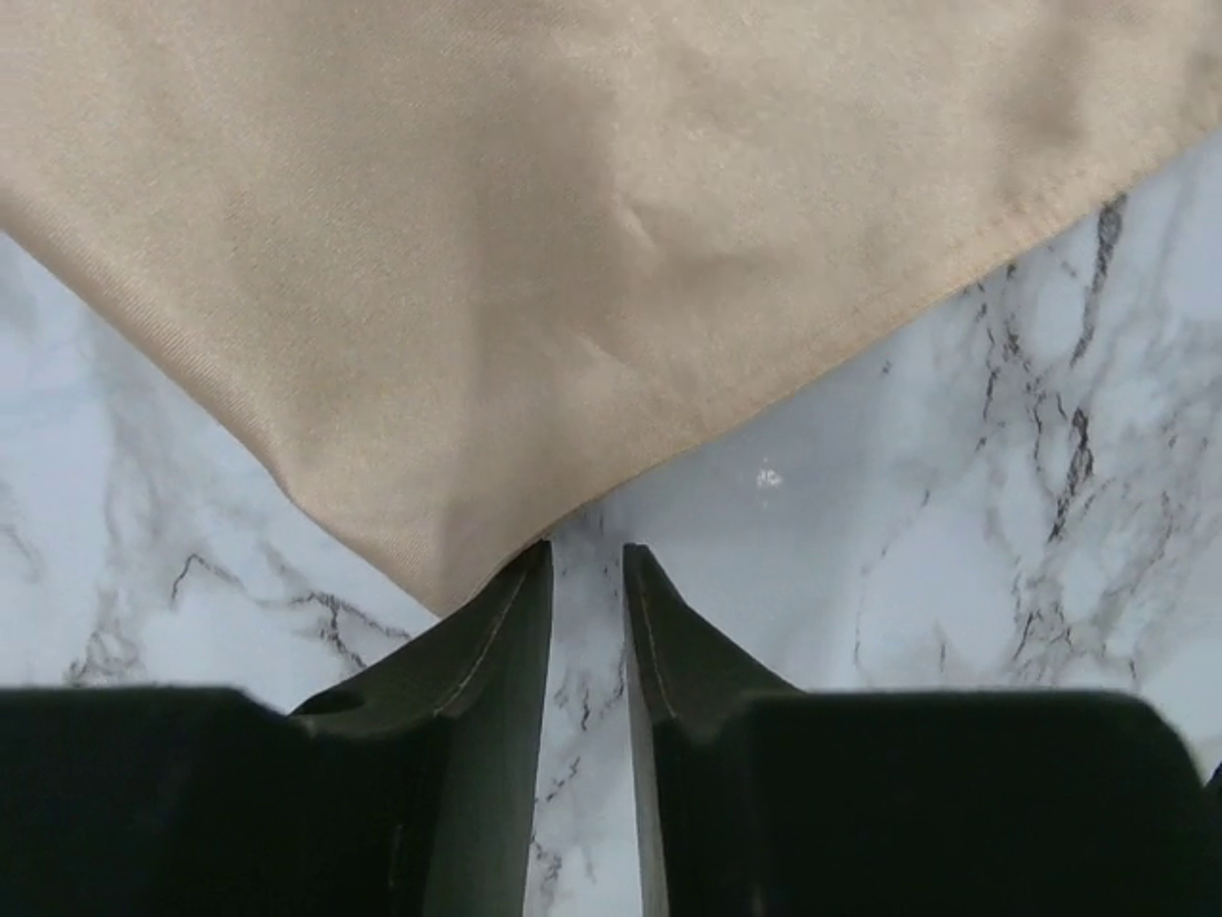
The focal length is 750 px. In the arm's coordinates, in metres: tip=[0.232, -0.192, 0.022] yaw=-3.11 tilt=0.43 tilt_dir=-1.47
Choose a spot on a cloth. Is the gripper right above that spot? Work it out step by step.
Cloth: at (478, 256)
Going straight down, the gripper lands at: (587, 538)
Gap right in the image: about -0.017 m
Gap up in the image: about 0.060 m
Image right, in the arm's axes = (cos(yaw), sin(yaw)) = (cos(-3.11), sin(-3.11)) = (-1.000, -0.032)
Image up, in the arm's axes = (-sin(yaw), cos(yaw)) = (0.032, -1.000)
Move = gap right * image right + gap up * image up = -0.017 * (-1.000, -0.032) + 0.060 * (0.032, -1.000) = (0.019, -0.059) m
Goal = tip + move = (0.232, -0.192) + (0.019, -0.059) = (0.251, -0.251) m
Length of the move = sqrt(0.019^2 + (-0.059)^2) = 0.062 m
Lined up (within 0.02 m)? 0.062 >= 0.02, so no
